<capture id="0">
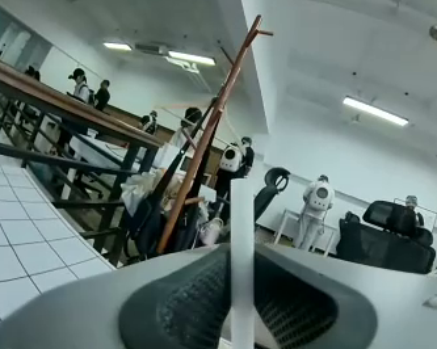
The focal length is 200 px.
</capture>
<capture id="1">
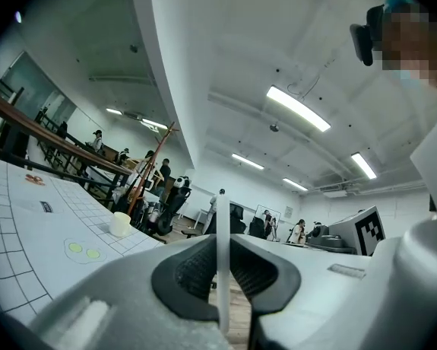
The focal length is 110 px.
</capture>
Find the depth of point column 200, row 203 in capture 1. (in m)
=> 4.48
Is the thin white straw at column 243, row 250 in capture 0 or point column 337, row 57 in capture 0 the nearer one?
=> thin white straw at column 243, row 250 in capture 0
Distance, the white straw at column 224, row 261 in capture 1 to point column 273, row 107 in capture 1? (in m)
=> 3.08
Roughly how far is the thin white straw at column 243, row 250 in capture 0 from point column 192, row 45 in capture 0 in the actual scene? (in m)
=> 4.96
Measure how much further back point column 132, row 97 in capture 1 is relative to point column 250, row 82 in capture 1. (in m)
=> 1.34
